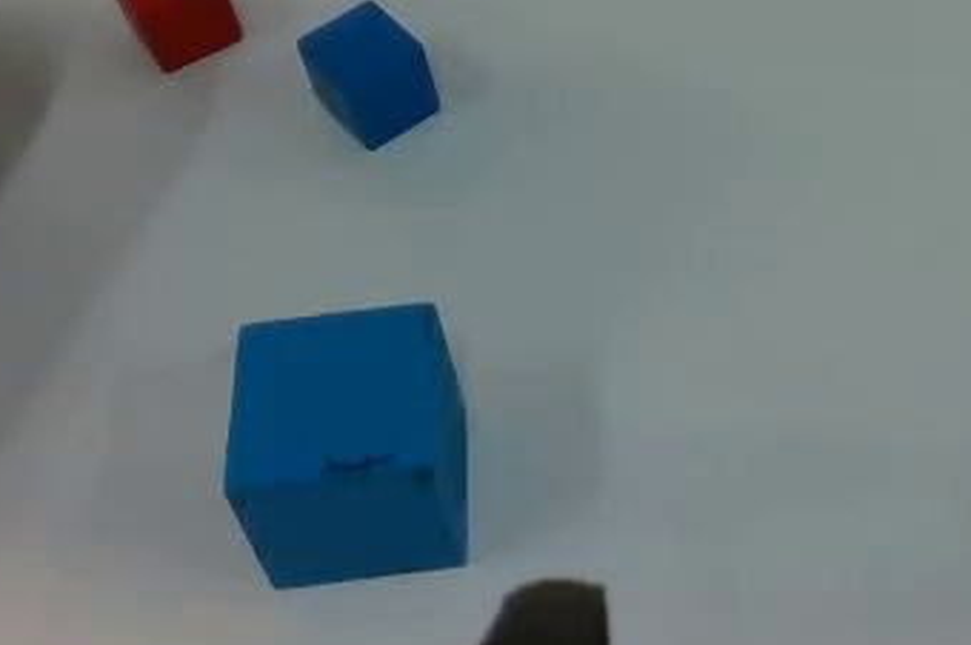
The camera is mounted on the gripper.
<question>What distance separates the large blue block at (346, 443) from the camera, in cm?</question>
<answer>~41.1 centimeters</answer>
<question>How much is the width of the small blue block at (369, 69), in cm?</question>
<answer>~3.5 centimeters</answer>
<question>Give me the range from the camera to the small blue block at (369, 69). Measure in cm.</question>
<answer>~52.5 centimeters</answer>
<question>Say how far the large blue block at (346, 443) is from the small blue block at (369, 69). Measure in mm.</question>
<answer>~151 millimeters</answer>
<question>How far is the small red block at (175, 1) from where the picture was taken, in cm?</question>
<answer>~55.3 centimeters</answer>
